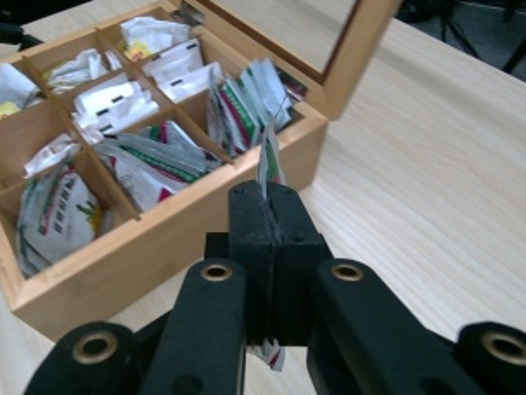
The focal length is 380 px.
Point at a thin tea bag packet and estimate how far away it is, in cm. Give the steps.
Position in the image: (151, 35)
Endpoints: (126, 42), (176, 22)
Span in the image = sqrt((176 - 126)^2 + (42 - 22)^2) = 54 px
True span ≈ 5.0 cm
Depth = focal length * true span / span in the image = 380 * 5.0 / 54 = 35.2 cm
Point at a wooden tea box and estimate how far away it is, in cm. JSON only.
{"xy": [166, 231], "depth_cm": 23.2}
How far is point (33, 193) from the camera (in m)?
0.23
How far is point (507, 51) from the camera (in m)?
1.50
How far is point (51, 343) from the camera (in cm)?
25.1
